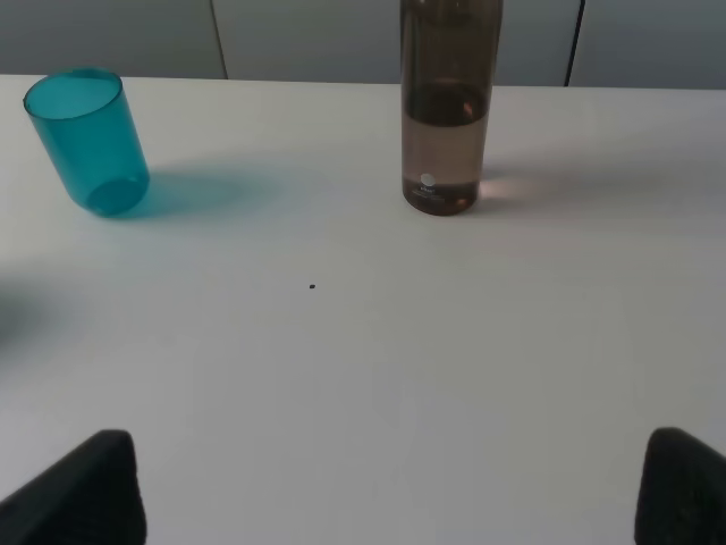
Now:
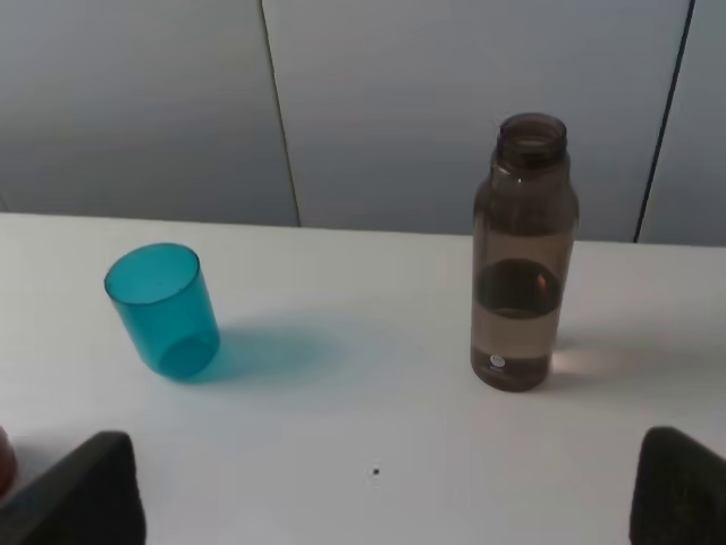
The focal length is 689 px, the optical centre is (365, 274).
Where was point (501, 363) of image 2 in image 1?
[432, 182]
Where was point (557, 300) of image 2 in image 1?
[484, 109]
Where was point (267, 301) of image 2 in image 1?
[197, 147]
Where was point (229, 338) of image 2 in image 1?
[161, 180]
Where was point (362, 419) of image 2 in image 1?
[297, 245]
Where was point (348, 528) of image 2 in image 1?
[286, 333]
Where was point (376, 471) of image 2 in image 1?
[312, 287]
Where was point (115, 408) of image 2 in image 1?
[43, 244]
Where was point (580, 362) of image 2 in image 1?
[507, 190]
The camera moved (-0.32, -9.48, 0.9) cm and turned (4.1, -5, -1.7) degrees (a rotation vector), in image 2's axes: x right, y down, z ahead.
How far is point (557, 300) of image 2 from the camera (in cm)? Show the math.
Match in image 1: (484, 109)
Lens distortion: small
Corrected for the turn = (484, 109) rotated by (-4.1, 5, 1.7) degrees = (549, 162)
Shift in y = 162 - 300 = -138 px
Pixels from centre = 162 - 274 = -112 px
Depth = (focal length × move down - pixels from centre × move ahead) / shift = (689 × (-9.48) - (-112) × 0.9) / (-138) = (-6531.72 - (-100.8)) / (-138) = -6430.92 / (-138) = 46.6 cm
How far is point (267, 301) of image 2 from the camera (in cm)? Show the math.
Match in image 1: (197, 147)
Lens distortion: small
Corrected for the turn = (197, 147) rotated by (-4.1, 5, 1.7) degrees = (264, 195)
Shift in y = 195 - 301 = -106 px
Pixels from centre = 195 - 274 = -79 px
Depth = (focal length × move down - pixels from centre × move ahead) / shift = (689 × (-9.48) - (-79) × 0.9) / (-106) = (-6531.72 - (-71.1)) / (-106) = -6460.62 / (-106) = 60.9 cm
